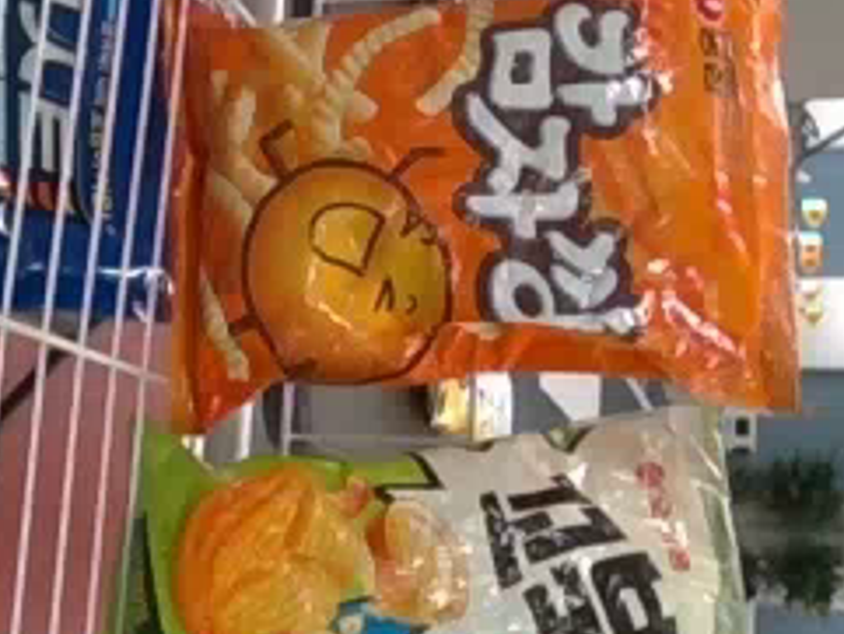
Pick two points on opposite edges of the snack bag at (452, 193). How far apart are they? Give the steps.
Physical size ≈ 21.5 cm
Opposite edges: (174, 204), (786, 182)
Size in pixels = √((786 − 174)² + (204 − 182)²) = 612 px
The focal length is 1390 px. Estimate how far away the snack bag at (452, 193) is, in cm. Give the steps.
Distance from the camera = focal length × physical size ÷ size in pixels = 1390 × 21.5 ÷ 612 = 48.8 cm
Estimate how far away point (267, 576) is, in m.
0.449
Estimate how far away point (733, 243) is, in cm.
46.6
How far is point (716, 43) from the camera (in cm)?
48.8
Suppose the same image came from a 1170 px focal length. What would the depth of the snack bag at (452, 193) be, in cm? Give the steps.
Distance from the camera = focal length × physical size ÷ size in pixels = 1170 × 21.5 ÷ 612 = 41.1 cm
